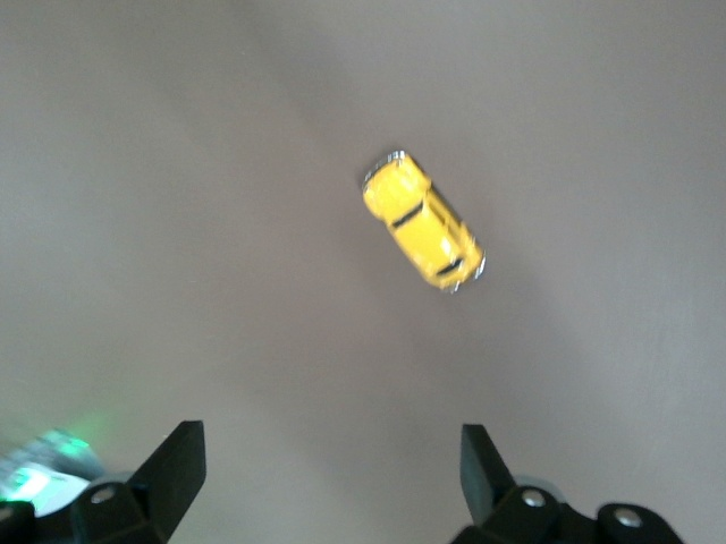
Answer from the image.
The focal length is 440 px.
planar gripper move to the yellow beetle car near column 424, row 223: 5.3 cm right and 7.7 cm up
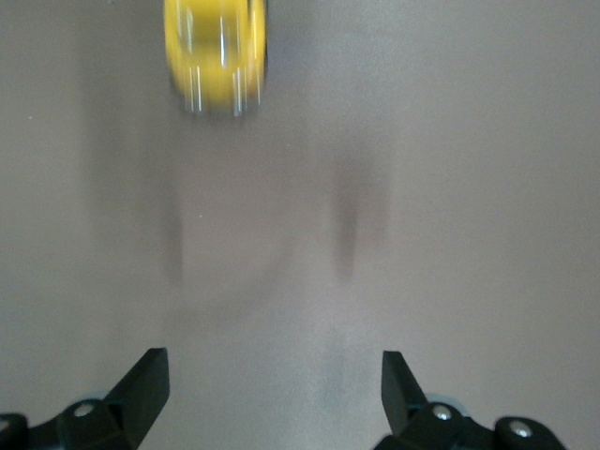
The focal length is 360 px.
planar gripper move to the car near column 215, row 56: 3.1 cm left and 13.9 cm up
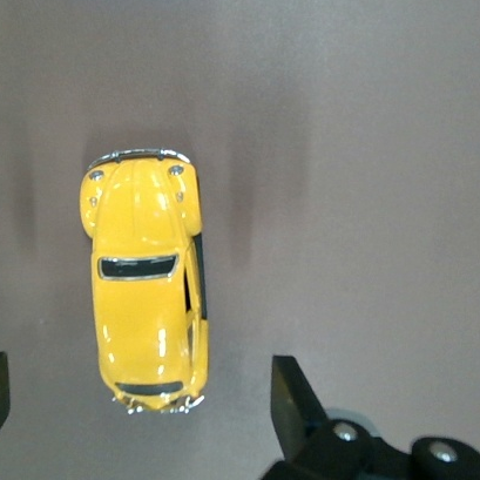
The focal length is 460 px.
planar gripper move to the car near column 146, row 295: 0.1 cm right and 2.6 cm up
